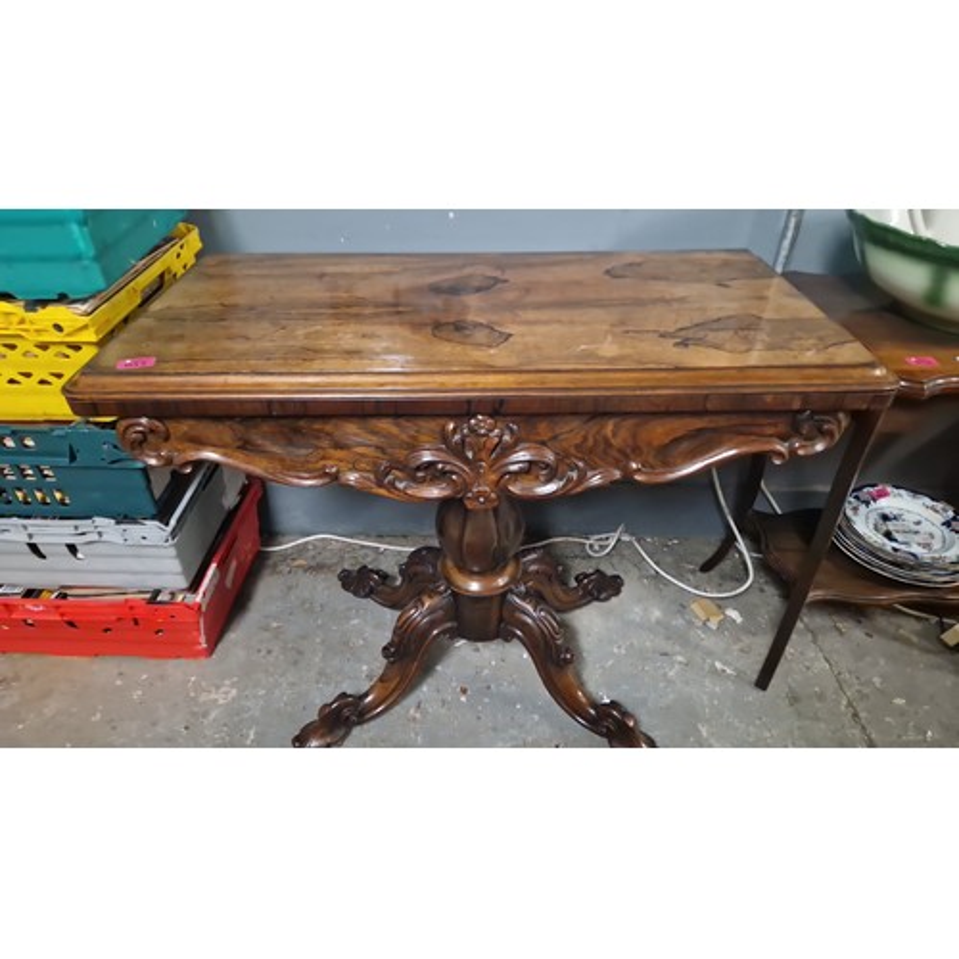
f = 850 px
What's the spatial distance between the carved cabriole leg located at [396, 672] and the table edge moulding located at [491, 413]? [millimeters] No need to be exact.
~496 mm.
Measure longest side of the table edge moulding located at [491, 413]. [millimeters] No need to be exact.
~838 mm.
